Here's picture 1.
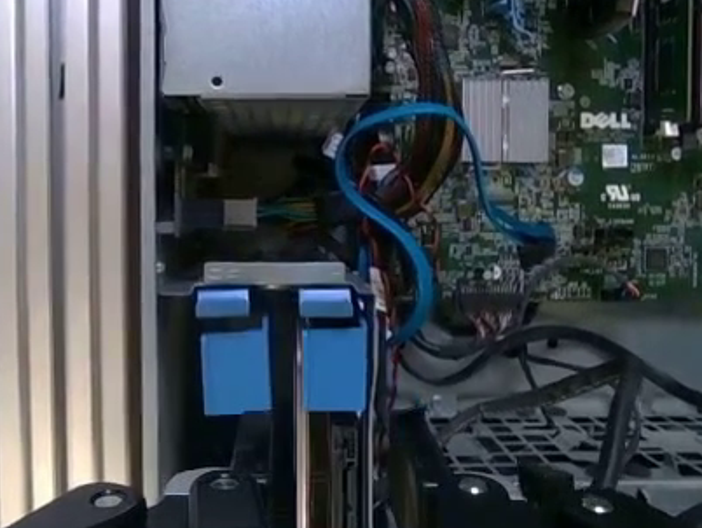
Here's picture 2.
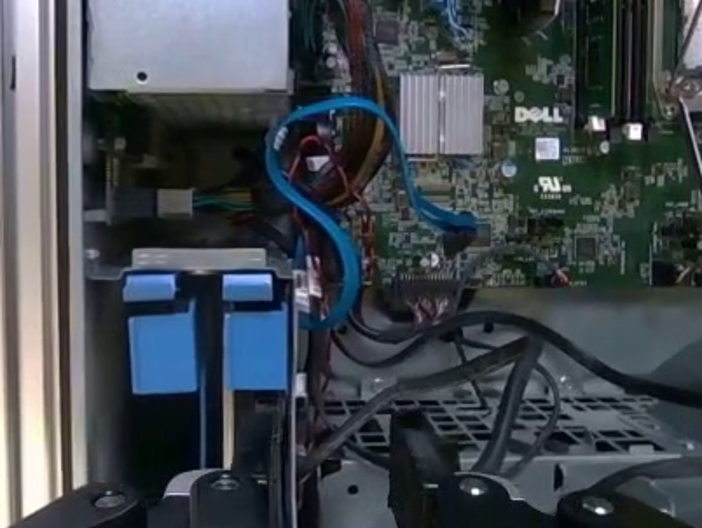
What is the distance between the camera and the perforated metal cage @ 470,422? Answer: Around 35.4 centimeters
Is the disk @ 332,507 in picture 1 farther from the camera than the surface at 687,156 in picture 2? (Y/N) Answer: N
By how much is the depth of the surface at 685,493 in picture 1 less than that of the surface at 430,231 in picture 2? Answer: 7.9 centimeters
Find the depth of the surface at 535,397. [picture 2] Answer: Around 39.4 centimeters
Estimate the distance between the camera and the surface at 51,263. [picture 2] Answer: Around 36.4 centimeters
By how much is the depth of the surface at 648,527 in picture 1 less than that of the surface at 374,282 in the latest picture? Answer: 26.1 centimeters
